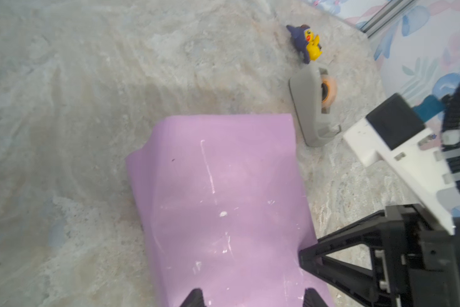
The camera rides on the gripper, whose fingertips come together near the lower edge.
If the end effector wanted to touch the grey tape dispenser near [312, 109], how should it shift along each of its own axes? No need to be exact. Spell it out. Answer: four inches right, one inch up, eleven inches forward
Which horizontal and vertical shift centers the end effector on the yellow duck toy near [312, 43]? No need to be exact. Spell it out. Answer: four inches right, five inches up
